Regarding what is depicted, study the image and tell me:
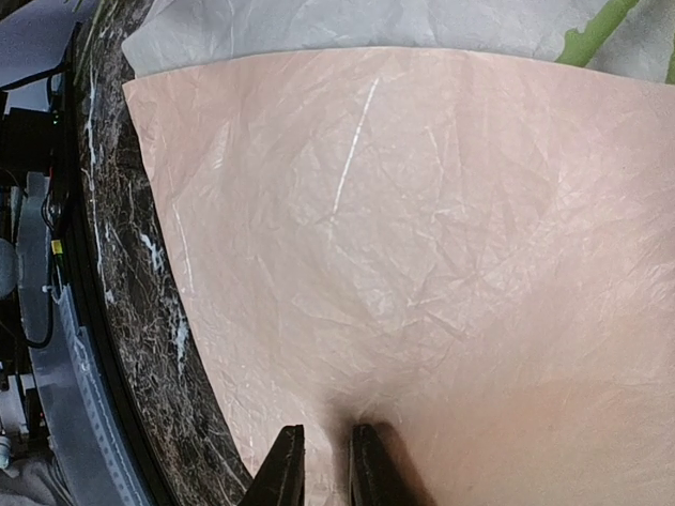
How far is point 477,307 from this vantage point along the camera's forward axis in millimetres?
76

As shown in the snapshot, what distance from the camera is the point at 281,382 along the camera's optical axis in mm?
109

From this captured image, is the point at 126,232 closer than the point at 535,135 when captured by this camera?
No

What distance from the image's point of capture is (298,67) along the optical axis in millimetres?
103

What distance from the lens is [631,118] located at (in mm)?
53

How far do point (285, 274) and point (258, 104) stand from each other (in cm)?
5.6

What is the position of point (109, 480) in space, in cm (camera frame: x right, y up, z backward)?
(-20.1, -20.4, -23.8)

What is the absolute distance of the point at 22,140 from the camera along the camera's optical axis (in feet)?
0.774

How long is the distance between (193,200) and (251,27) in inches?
2.75

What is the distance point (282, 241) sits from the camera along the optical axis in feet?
0.349

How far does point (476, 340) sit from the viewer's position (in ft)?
0.250

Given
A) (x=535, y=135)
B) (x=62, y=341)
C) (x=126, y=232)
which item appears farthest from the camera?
(x=62, y=341)

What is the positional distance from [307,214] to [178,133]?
0.265 feet

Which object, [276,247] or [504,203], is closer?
[504,203]

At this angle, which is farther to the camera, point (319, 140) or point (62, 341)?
point (62, 341)

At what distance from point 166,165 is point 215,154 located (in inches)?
1.40

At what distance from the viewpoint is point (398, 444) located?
0.284 feet

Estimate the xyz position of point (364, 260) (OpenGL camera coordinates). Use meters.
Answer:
(0.007, -0.002, -0.092)

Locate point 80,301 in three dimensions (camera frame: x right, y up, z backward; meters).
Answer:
(-0.209, -0.039, -0.247)

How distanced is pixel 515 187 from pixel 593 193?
17 mm

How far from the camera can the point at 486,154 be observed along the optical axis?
0.074 meters

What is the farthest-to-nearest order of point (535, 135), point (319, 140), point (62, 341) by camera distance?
point (62, 341), point (319, 140), point (535, 135)

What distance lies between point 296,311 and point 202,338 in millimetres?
50
